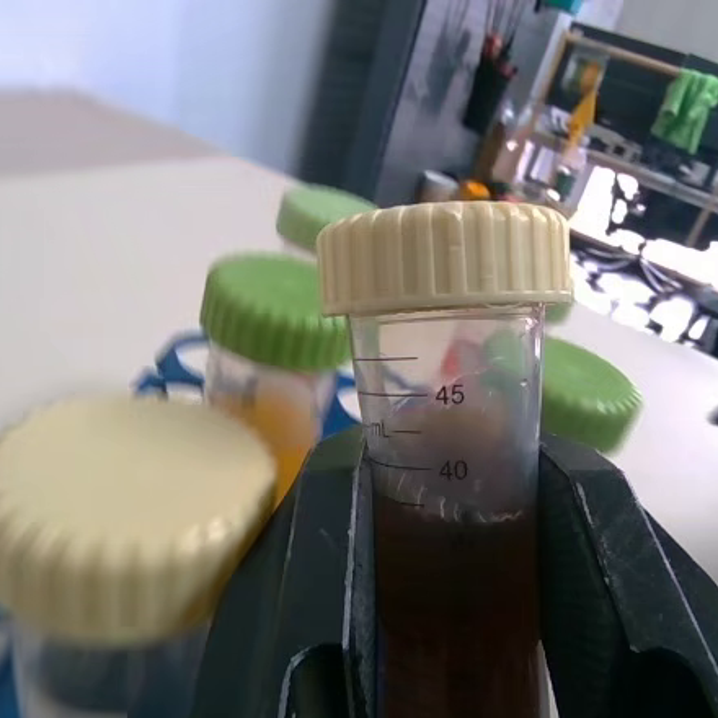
A time-of-flight sensor at the camera times light round trips. Which gives the shorter round trip: the green cap at 260,314 or the cream cap at 456,253? Format: JSON
=> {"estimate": "the cream cap"}
Is it wrong to say the green cap at 260,314 isn't to the right of the cream cap at 456,253? Format: JSON
=> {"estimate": "no"}
If the camera fired its flash, would the cream cap at 456,253 catch more of that light than the green cap at 260,314? Format: JSON
=> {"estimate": "yes"}
